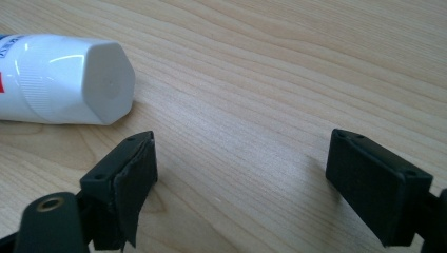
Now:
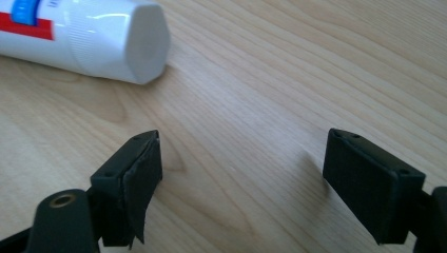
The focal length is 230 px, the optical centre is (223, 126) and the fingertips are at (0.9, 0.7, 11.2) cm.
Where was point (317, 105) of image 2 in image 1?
[294, 119]
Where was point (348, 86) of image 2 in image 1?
[320, 96]
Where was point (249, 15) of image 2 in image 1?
[212, 42]
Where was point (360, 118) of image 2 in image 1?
[338, 125]
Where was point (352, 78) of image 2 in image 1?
[323, 87]
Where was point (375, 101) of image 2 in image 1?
[350, 106]
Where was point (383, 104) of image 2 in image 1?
[358, 108]
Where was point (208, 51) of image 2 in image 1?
[176, 81]
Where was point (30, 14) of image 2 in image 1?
out of view
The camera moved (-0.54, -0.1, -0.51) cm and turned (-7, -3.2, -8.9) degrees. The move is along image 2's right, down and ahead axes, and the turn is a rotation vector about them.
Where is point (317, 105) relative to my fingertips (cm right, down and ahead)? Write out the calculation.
In image 1: (294, 119)
Lens distortion: small
With the camera's turn undone = (294, 119) rotated by (7, 3.2, 8.9) degrees = (311, 103)
Shift in x = 311 − 317 = -6 px, too small to triangulate
Depth ≈ 12.3 cm
Right of the camera = (x − centre x) × depth ÷ focal length = (317 − 223) × 12.3 ÷ 230 = 5.0 cm
Down from the camera = (y − centre y) × depth ÷ focal length = (105 − 126) × 12.3 ÷ 230 = -1.1 cm
From the fingertips = (right, down, depth) − fingertips = (5.0, -1.1, 12.3) − (0.9, 0.7, 11.2) = (4.1, -1.8, 1.1) cm
If I closed now, would that point be between the fingertips? no
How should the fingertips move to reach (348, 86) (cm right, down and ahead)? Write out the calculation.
In image 1: (320, 96)
Lens distortion: small
With the camera's turn undone = (320, 96) rotated by (7, 3.2, 8.9) degrees = (344, 83)
Shift in x = 344 − 348 = -4 px, too small to triangulate
Depth ≈ 12.8 cm
Right of the camera = (x − centre x) × depth ÷ focal length = (348 − 223) × 12.8 ÷ 230 = 7.0 cm
Down from the camera = (y − centre y) × depth ÷ focal length = (86 − 126) × 12.8 ÷ 230 = -2.2 cm
From the fingertips = (right, down, depth) − fingertips = (7.0, -2.2, 12.8) − (0.9, 0.7, 11.2) = (6.1, -2.9, 1.6) cm
If I closed now, would that point be between the fingertips? no
